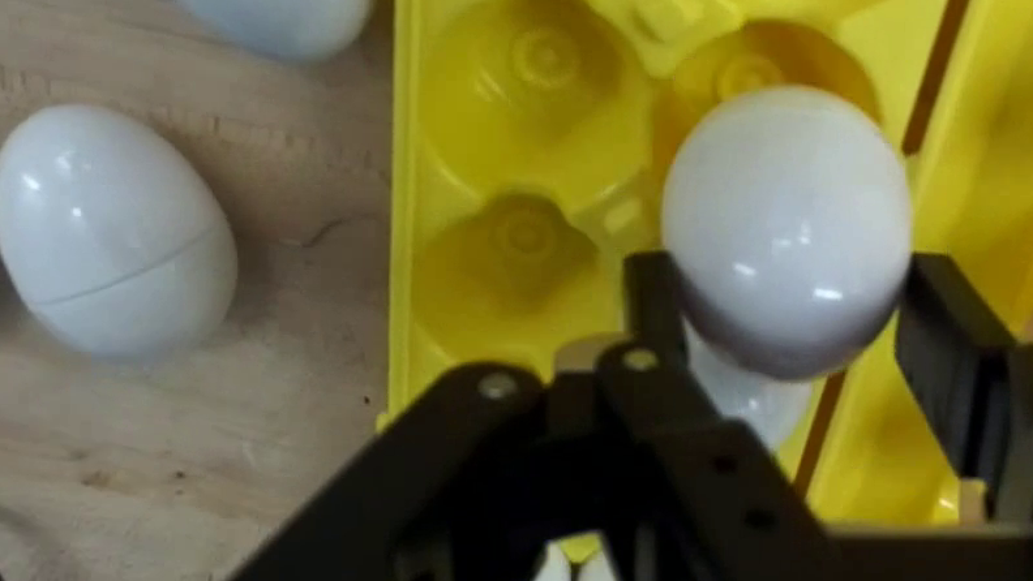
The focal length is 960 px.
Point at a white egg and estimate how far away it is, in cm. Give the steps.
Location: (791, 222)
Opposite edges: (674, 163), (877, 335)
Size in pixels = √((877 − 674)² + (335 − 163)²) = 266 px
True size ≈ 4.6 cm
Distance = focal length × true size ÷ size in pixels = 960 × 4.6 ÷ 266 = 16.6 cm
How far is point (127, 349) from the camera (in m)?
0.21
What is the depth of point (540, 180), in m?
0.21
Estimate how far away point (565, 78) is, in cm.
20.1
